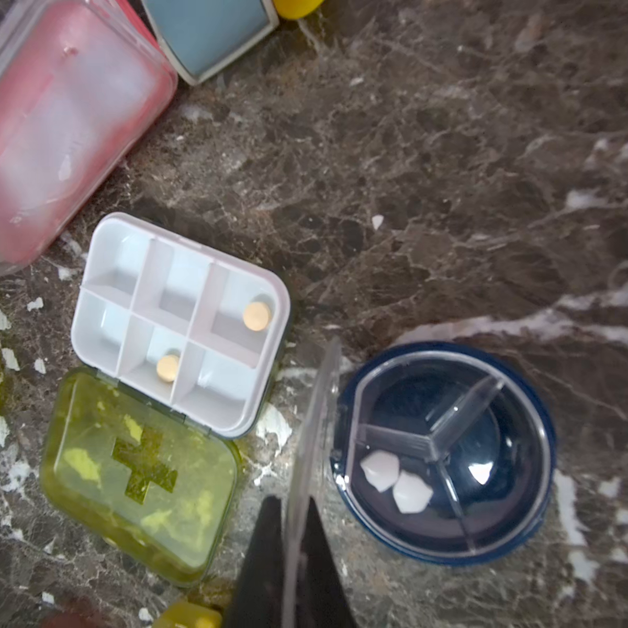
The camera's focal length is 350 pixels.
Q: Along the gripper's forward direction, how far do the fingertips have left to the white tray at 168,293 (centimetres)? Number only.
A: 7.4
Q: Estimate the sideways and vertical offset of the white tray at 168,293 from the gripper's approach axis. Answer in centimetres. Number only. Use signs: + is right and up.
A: [-5.0, 2.9]
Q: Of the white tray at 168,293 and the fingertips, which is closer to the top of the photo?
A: the white tray at 168,293
